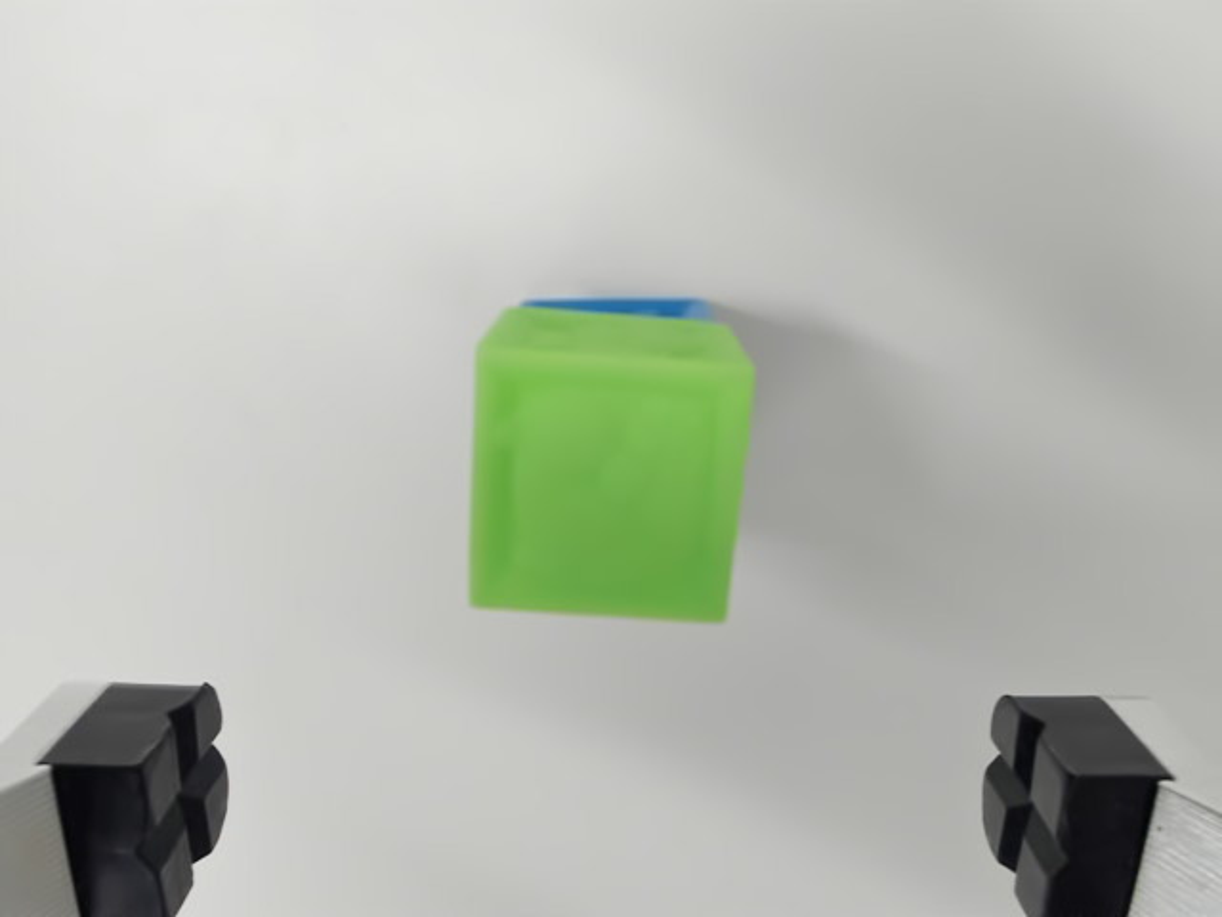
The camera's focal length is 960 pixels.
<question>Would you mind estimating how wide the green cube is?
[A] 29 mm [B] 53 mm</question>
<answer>[B]</answer>
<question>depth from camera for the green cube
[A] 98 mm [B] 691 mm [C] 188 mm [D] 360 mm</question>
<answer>[C]</answer>
